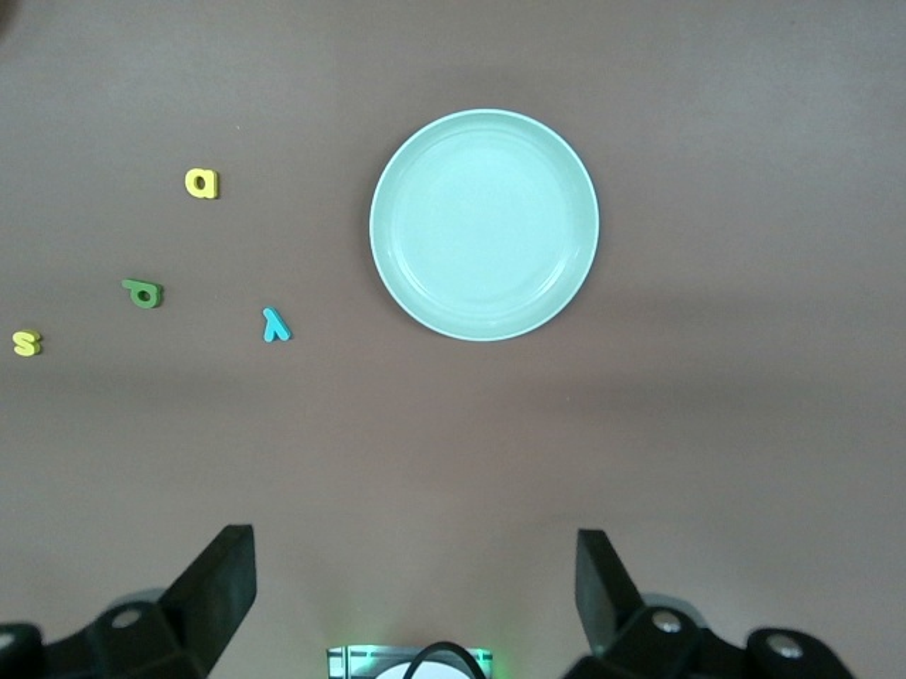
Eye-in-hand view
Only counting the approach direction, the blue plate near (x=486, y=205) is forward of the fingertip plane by 343 mm.
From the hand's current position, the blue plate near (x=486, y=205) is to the right.
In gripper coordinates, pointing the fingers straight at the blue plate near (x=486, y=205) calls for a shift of 40 mm to the right and 142 mm up.
